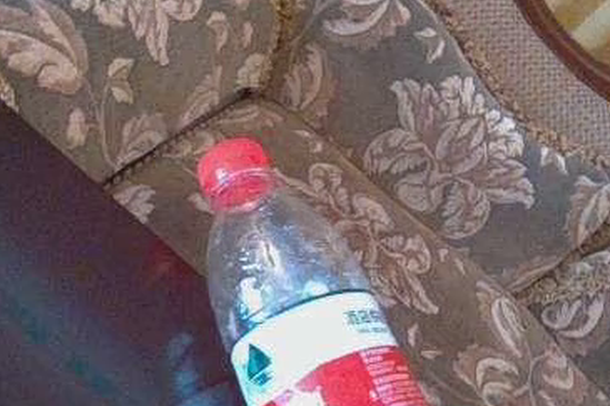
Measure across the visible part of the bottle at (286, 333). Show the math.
Actual size ~ 5.7 cm
Opposite edges: (232, 360), (370, 292)
Size in the image = sqrt((370 - 232)**2 + (360 - 292)**2) = 154 px
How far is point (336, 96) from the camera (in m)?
1.110
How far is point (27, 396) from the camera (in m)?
0.225
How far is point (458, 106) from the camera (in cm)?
110.7
